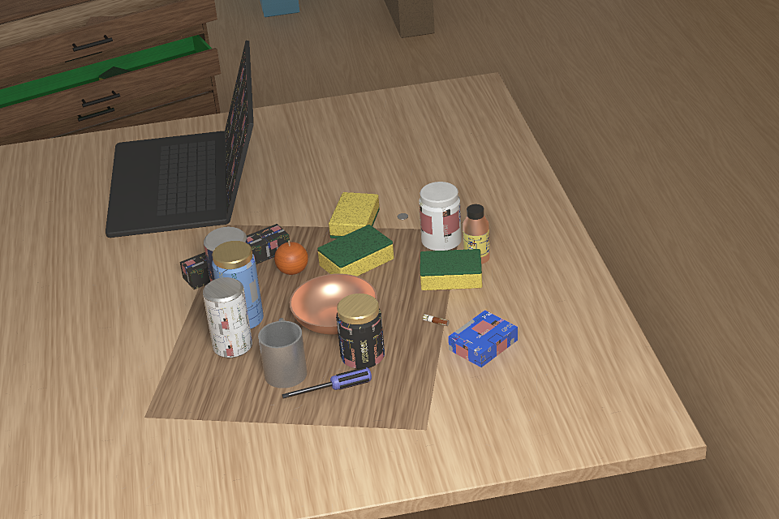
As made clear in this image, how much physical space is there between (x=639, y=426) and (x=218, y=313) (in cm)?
68.3

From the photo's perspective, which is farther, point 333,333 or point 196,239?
point 196,239

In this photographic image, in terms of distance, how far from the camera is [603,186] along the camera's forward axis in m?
3.683

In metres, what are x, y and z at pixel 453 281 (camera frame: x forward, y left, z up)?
(2.325, -0.109, -0.038)

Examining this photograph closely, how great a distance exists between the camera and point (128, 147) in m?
2.792

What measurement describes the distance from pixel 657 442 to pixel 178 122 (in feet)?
4.441

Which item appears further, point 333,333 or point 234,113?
point 234,113

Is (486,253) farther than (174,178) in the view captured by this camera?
No

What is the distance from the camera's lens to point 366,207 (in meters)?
2.506

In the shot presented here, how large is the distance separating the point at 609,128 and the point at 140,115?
4.527 ft

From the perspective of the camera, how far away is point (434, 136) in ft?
9.086

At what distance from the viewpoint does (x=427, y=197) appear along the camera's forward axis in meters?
2.380

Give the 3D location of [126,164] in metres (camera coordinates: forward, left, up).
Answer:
(2.738, 0.533, 0.193)

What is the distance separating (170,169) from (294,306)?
57.8 centimetres

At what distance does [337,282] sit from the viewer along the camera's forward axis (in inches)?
91.55

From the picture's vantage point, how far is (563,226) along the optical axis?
8.108 feet

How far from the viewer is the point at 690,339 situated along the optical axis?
312.5 cm
